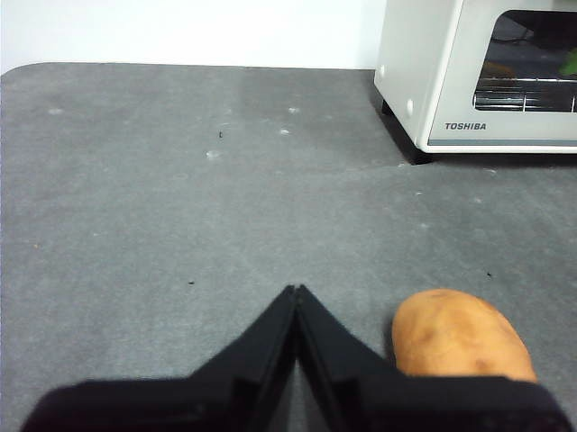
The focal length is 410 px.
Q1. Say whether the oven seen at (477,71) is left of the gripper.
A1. No.

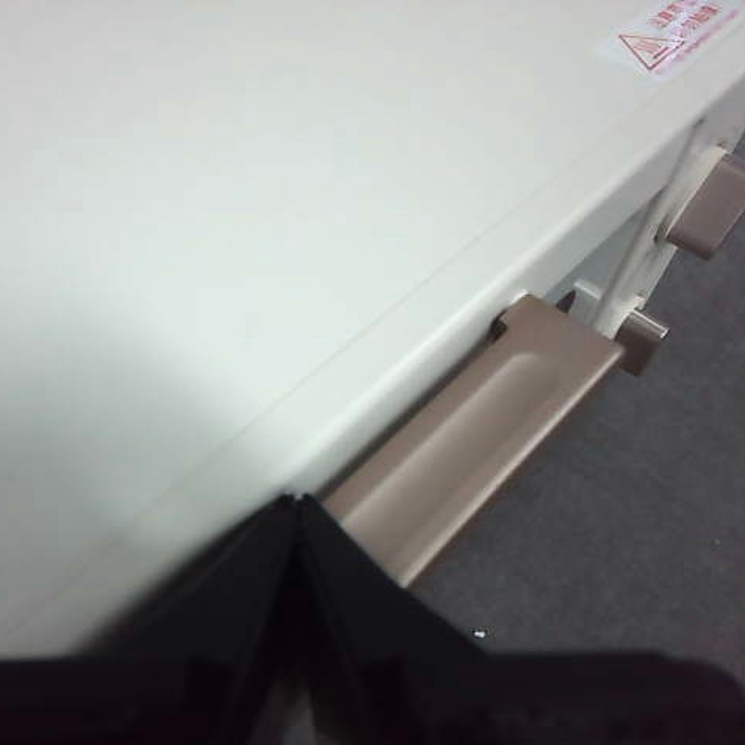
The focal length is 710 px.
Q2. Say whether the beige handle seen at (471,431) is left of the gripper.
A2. No.

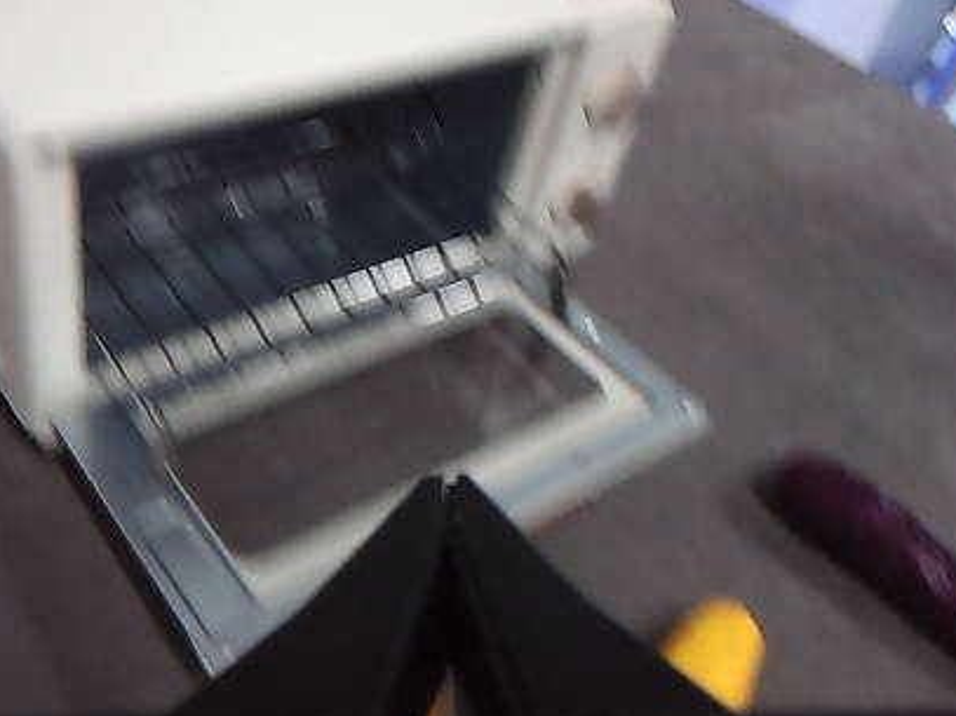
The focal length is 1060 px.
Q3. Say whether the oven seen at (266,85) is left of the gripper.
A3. Yes.

